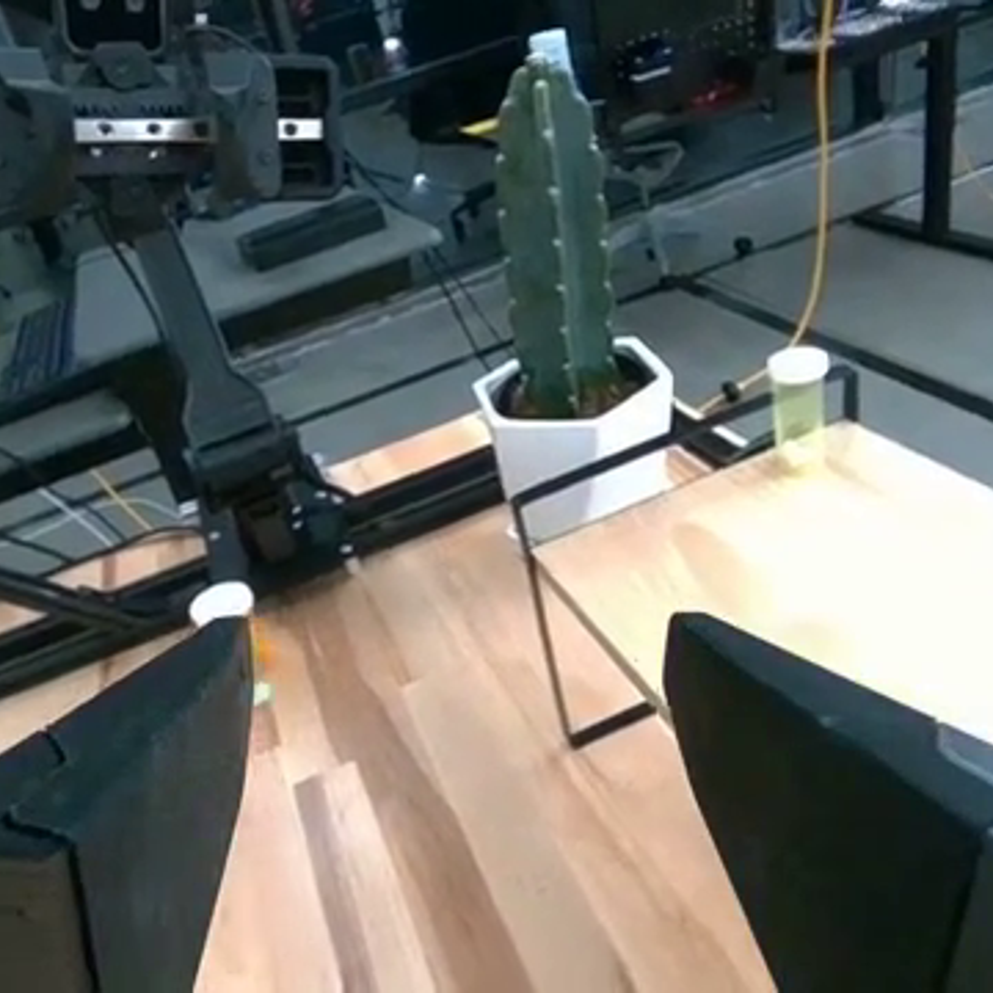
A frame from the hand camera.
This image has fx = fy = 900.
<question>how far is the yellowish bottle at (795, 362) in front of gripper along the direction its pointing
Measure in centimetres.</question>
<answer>34.7 centimetres.</answer>
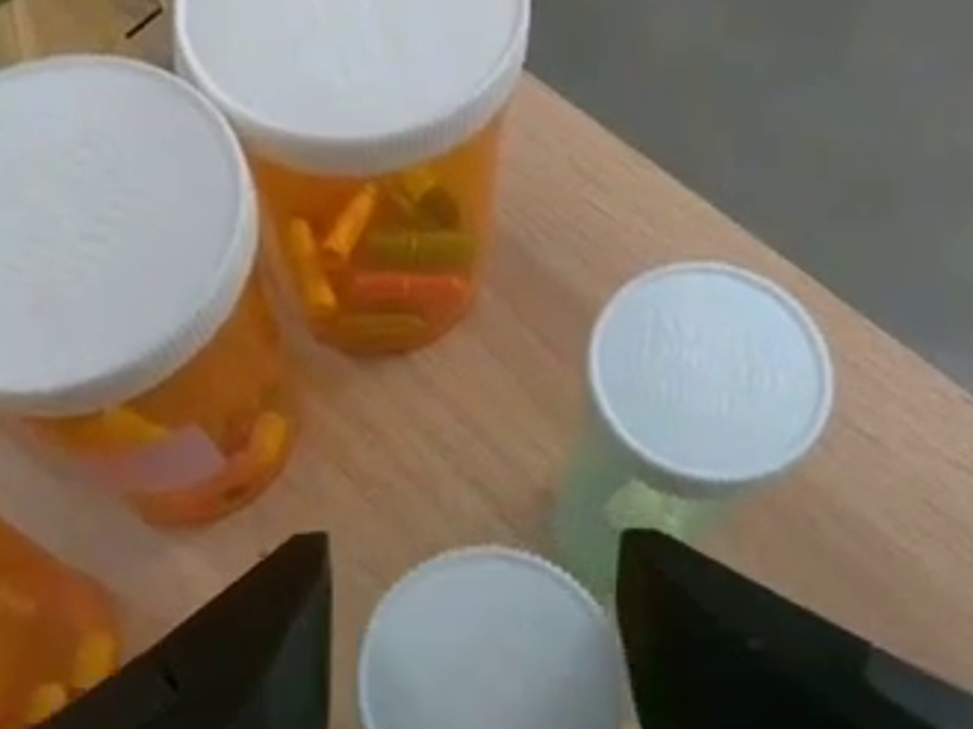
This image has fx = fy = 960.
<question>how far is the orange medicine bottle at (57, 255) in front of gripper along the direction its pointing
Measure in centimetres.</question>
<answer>1.0 centimetres.</answer>
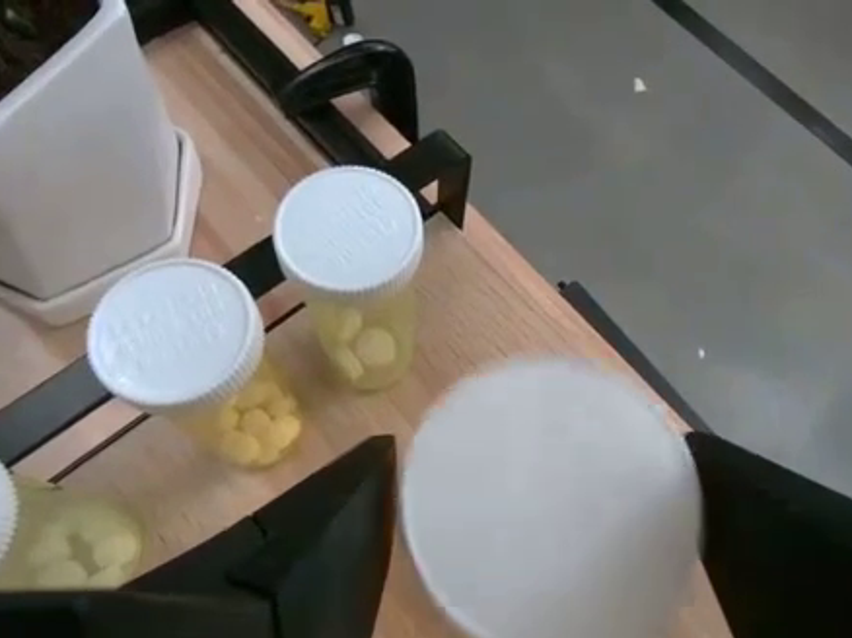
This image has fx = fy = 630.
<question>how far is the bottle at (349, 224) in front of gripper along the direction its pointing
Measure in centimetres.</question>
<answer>1.7 centimetres.</answer>
